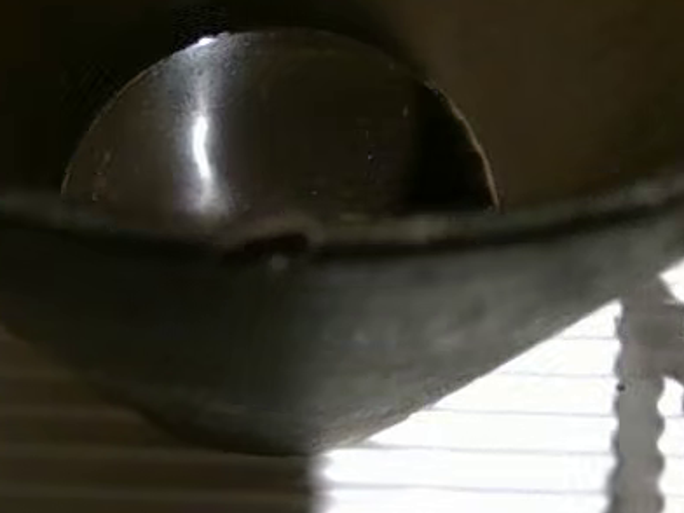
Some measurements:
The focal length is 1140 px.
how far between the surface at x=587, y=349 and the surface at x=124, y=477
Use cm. about 6.3 centimetres
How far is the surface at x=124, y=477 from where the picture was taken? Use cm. about 14.2 centimetres
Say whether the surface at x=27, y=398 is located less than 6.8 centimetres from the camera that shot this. no
